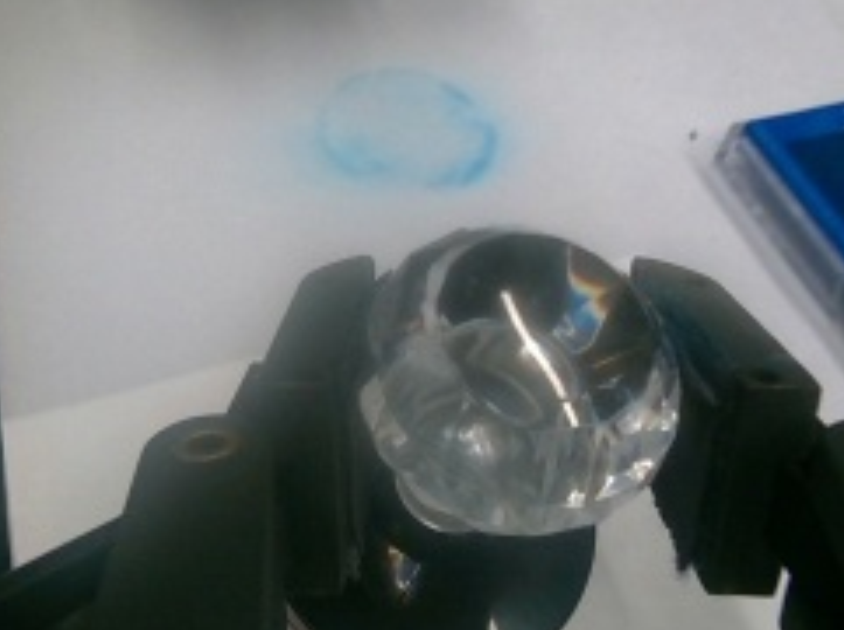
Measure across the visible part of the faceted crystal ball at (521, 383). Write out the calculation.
True span ≈ 3.5 cm
Edges: (365, 383), (677, 383)
Span in pixels = 677 − 365 = 312 px
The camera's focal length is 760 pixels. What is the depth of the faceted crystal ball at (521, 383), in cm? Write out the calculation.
Depth = focal length × true span ÷ span in pixels = 760 × 3.5 ÷ 312 = 8.5 cm
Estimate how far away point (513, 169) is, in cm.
20.5
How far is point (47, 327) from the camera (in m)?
0.164
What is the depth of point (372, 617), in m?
0.097
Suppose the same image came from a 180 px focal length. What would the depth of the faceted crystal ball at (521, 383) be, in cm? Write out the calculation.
Depth = focal length × true span ÷ span in pixels = 180 × 3.5 ÷ 312 = 2.0 cm
